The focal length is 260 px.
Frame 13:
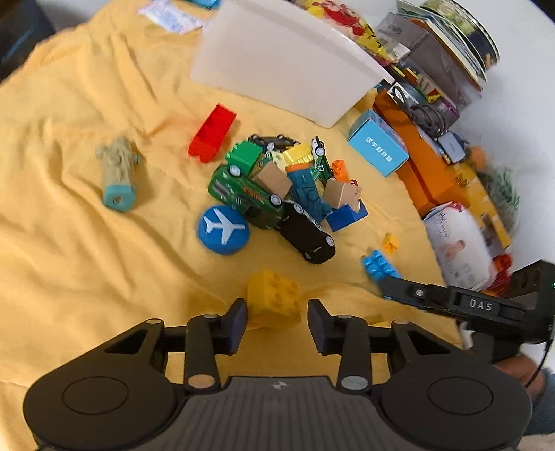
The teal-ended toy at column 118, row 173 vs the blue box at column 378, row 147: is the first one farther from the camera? No
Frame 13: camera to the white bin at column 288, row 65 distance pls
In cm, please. Approx. 25.9 centimeters
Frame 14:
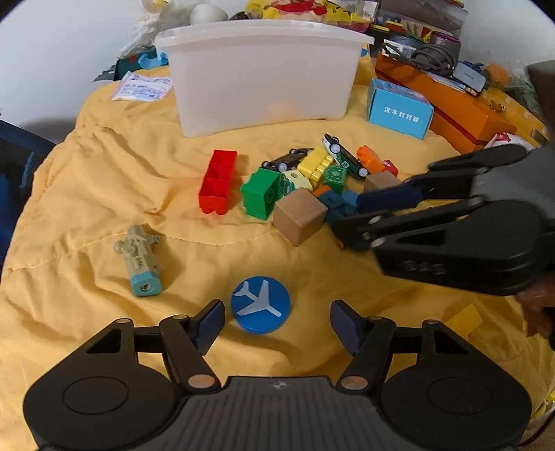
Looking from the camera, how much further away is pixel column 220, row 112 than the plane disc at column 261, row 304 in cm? Approx. 11.5 centimeters
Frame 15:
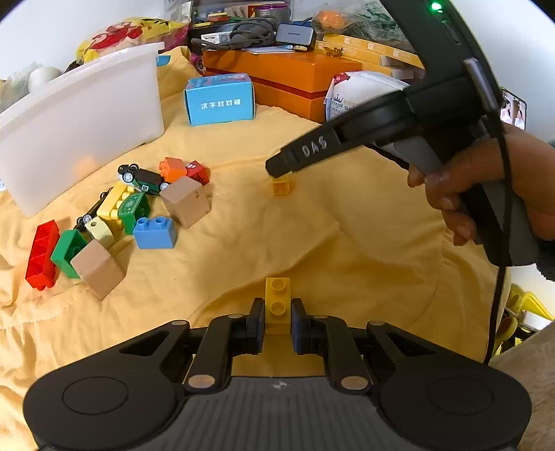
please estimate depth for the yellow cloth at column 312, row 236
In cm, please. Approx. 19.8 centimeters
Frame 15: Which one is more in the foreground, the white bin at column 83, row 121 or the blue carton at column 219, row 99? The white bin
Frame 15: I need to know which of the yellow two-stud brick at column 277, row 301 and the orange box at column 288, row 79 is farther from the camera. The orange box
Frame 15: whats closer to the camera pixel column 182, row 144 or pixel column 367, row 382 Pixel column 367, row 382
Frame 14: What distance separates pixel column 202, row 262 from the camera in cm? Approx. 18.4 centimeters
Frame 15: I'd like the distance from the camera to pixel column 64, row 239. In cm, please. Approx. 15.8 centimeters
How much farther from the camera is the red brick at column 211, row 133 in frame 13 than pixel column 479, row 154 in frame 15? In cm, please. 11.1 centimeters
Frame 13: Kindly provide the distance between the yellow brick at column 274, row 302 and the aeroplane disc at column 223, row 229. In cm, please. Approx. 6.5 centimeters
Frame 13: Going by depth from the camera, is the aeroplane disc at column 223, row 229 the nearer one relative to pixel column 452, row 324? Yes
